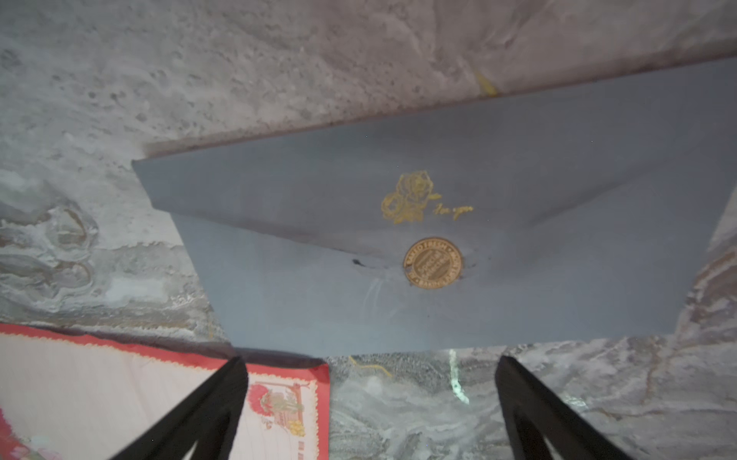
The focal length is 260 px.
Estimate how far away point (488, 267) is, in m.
0.11
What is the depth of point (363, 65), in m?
0.09
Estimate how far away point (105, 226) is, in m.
0.12
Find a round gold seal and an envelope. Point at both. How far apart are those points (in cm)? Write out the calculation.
Round gold seal: at (433, 261), depth ≈ 11.4 cm
Envelope: at (566, 189), depth ≈ 9.8 cm
Offset in the image plane ≈ 5.4 cm
Depth offset = 11.4 - 9.8 = 1.6 cm
Distance = √(offset in the image plane² + depth offset²) = √(5.4² + 1.6²) = 5.6 cm
